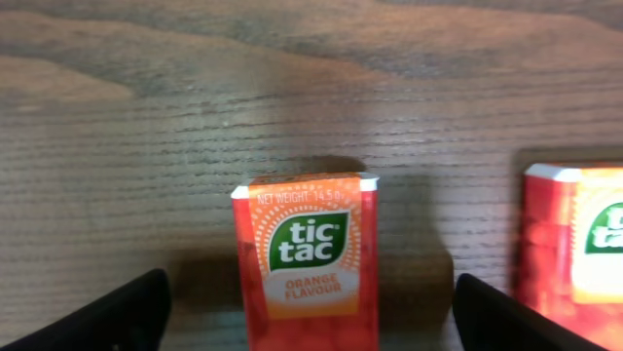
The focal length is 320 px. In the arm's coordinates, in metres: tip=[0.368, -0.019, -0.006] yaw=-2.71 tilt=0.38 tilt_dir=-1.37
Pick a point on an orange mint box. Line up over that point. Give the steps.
Orange mint box: pixel (306, 214)
Spot straight below the gripper: (305, 293)
Offset right in the picture ≈ 0.000 m
Offset up in the picture ≈ 0.028 m
Picture right, in the arm's axes = (cos(yaw), sin(yaw)) = (cos(-2.71), sin(-2.71)) = (-0.908, -0.418)
Picture up, in the arm's axes = (-sin(yaw), cos(yaw)) = (0.418, -0.908)
Move = offset right × picture right + offset up × picture up = 0.000 × (-0.908, -0.418) + 0.028 × (0.418, -0.908) = (0.012, -0.025) m
Target = tip + move = (0.368, -0.019) + (0.012, -0.025) = (0.380, -0.044) m
Distance to move = √(0.012² + (-0.025)²) = 0.028 m
Already lined up (within 0.02 m)? 0.028 ≥ 0.02, so no
